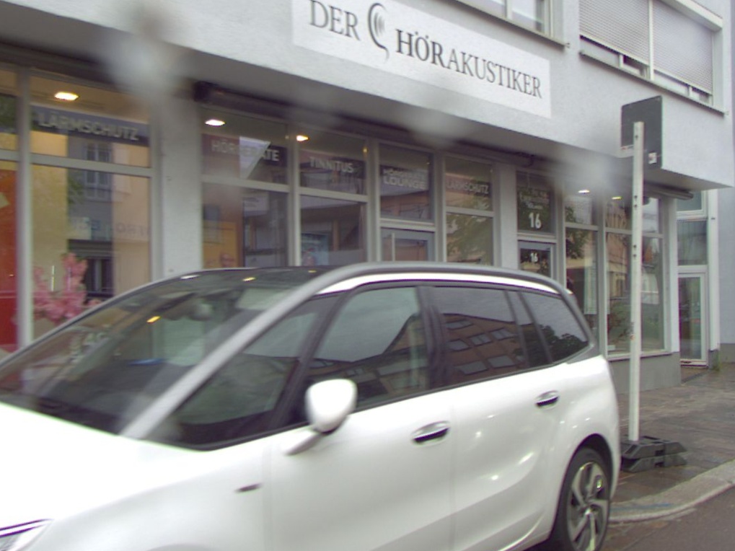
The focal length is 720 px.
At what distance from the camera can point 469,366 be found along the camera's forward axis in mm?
3995

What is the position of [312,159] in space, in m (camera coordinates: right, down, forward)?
(-0.59, -1.18, 7.59)

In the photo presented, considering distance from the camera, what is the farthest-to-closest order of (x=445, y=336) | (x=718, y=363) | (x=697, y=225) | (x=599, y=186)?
1. (x=697, y=225)
2. (x=718, y=363)
3. (x=599, y=186)
4. (x=445, y=336)

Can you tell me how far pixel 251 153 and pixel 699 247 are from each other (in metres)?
16.1

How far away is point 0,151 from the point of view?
17.6 feet

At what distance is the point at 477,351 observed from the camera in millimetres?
3835

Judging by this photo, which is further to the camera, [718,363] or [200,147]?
[718,363]

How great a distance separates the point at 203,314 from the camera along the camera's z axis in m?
3.10

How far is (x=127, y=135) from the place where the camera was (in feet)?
20.1

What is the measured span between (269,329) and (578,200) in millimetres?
9472

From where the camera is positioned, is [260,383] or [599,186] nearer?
[260,383]

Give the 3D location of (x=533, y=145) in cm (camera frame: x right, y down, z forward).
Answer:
(210, -160, 944)

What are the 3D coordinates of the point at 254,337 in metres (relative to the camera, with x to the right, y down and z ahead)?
(-0.40, 0.21, 2.50)

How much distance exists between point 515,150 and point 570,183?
3241 millimetres

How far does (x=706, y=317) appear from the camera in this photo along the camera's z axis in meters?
17.0

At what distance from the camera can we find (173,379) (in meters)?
3.90

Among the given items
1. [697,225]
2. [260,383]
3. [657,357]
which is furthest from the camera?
[697,225]

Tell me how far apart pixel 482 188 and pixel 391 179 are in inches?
70.0

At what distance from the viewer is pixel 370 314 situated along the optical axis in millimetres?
3346

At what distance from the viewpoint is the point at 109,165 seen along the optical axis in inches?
236

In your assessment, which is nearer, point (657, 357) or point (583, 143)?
point (583, 143)

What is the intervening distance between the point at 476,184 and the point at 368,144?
1968 millimetres

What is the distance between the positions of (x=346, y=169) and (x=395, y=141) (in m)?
0.90
